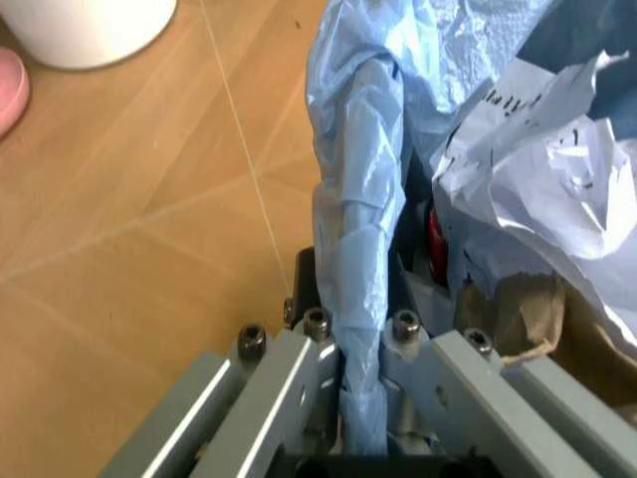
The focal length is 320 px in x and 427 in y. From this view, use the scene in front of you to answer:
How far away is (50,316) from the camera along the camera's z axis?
17.97 inches

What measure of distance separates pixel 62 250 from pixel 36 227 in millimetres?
62

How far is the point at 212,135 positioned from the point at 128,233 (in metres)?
0.192

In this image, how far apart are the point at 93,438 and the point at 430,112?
18.91 inches

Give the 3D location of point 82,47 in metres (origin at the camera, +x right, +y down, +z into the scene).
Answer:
(-0.442, -0.275, 0.603)

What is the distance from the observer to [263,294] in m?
0.478

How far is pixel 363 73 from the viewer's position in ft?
0.328

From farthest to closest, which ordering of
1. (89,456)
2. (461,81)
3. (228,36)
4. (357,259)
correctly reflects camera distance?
(228,36) > (89,456) > (461,81) > (357,259)

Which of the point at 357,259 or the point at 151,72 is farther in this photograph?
the point at 151,72

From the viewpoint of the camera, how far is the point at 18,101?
0.589 meters

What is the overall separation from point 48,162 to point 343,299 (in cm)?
68.0

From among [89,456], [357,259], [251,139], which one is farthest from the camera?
[251,139]

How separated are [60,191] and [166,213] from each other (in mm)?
188

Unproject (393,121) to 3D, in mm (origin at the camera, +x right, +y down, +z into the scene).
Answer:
(24, -27, 98)

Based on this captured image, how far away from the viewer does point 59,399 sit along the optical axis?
415 mm

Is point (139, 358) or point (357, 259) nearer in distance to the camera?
point (357, 259)

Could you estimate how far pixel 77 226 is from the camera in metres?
0.513

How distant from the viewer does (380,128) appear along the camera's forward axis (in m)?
0.094

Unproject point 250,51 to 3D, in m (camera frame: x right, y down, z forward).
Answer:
(-0.140, -0.305, 0.688)

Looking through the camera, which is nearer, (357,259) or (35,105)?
(357,259)

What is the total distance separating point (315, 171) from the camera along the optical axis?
565 mm

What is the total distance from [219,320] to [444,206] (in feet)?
1.245

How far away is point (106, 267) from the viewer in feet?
1.599
